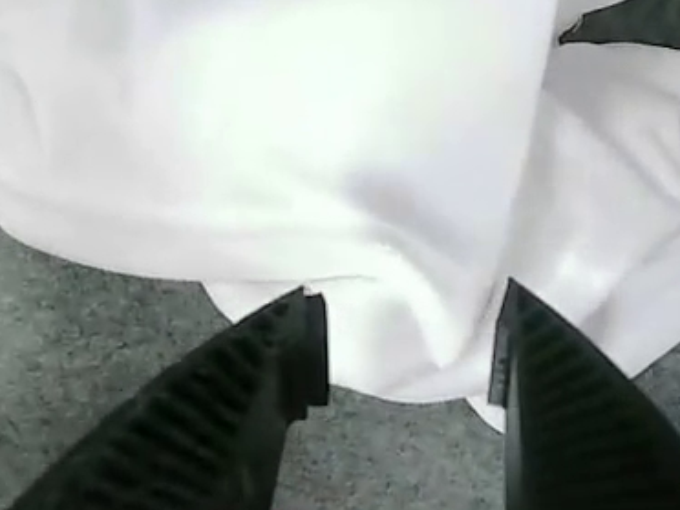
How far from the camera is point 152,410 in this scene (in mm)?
107

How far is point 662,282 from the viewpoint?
0.19 metres

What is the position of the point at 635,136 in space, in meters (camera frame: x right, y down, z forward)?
(0.064, -0.026, 0.178)

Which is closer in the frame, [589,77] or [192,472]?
[192,472]

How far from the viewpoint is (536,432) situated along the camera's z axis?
0.10 m

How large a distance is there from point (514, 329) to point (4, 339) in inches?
7.06

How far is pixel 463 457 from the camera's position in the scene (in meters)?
0.25

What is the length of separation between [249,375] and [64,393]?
15.9cm

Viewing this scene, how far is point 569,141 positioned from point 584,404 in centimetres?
8.2

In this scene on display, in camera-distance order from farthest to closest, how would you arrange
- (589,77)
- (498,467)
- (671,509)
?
1. (498,467)
2. (589,77)
3. (671,509)

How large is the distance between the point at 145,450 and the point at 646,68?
13.8 cm

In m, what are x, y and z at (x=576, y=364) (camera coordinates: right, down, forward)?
(0.032, 0.015, 0.113)

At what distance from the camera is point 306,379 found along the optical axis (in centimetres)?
12.7

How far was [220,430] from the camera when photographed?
0.10 m

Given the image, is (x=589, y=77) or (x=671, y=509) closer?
(x=671, y=509)

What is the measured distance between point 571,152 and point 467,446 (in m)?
0.11

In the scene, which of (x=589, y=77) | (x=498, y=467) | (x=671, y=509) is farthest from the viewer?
(x=498, y=467)

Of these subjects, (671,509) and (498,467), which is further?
(498,467)

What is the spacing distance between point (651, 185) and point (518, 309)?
2.70 inches

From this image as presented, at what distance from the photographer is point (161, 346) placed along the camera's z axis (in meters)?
0.24

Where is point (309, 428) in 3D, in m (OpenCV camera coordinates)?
(-0.009, 0.051, 0.251)

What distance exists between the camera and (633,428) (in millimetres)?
100

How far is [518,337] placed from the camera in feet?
0.40
